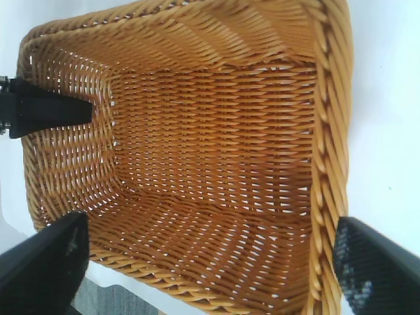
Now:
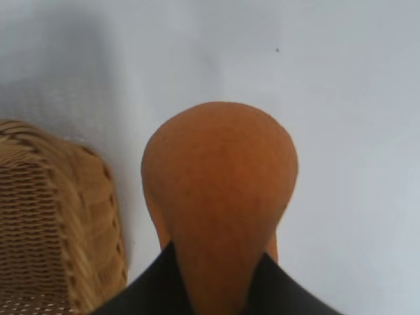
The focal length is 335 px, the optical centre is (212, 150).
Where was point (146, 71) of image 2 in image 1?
out of view
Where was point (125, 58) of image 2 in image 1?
out of view
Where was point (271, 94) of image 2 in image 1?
out of view
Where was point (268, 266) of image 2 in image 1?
on the gripper
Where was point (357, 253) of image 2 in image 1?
out of view
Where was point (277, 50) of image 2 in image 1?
out of view
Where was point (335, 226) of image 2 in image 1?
out of view
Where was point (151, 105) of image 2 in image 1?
out of view
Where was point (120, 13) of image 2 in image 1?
out of view
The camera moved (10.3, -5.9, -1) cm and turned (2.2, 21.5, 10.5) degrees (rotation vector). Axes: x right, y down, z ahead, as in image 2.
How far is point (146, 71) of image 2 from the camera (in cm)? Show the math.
Same point in image 1: out of view, so can't triangulate
Depth ≈ 26.4 cm
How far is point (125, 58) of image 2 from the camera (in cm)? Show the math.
Same point in image 1: out of view, so can't triangulate
Depth ≈ 26.7 cm
